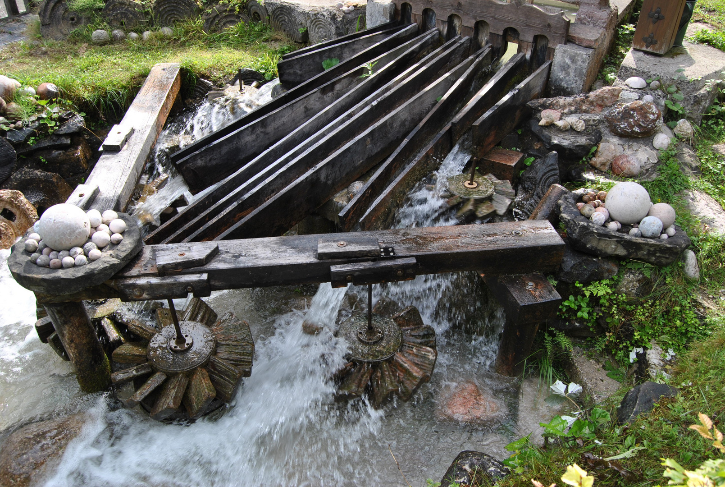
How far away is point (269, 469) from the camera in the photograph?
3.61 m

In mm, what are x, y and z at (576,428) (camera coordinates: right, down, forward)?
(1266, 1094, 2785)

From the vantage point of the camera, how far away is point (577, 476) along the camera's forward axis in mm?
1655

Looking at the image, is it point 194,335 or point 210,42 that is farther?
point 210,42

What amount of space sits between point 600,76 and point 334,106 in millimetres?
3222

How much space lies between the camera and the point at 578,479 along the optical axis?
165 cm

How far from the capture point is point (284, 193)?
4.18m

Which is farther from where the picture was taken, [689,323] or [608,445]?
[689,323]

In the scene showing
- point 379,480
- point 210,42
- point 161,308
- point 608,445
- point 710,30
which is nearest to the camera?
point 608,445

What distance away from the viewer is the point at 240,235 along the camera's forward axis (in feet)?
12.9

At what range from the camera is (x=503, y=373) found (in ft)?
13.7

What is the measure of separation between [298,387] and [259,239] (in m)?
1.55

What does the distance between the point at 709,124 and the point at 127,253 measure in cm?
602

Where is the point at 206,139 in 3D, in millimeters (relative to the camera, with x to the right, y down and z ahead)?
(-1647, -1097, 4973)

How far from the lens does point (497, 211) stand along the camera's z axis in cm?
447

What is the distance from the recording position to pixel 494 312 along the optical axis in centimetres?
459

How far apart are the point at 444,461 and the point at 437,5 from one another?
560cm

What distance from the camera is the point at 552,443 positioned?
3.02 meters

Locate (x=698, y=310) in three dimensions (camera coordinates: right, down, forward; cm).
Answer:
(270, 54, 378)

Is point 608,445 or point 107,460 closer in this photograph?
point 608,445

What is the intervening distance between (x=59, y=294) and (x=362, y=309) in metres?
2.56

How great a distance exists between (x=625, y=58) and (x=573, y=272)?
2987 millimetres

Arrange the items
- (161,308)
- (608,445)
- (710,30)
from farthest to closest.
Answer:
(710,30) > (161,308) > (608,445)
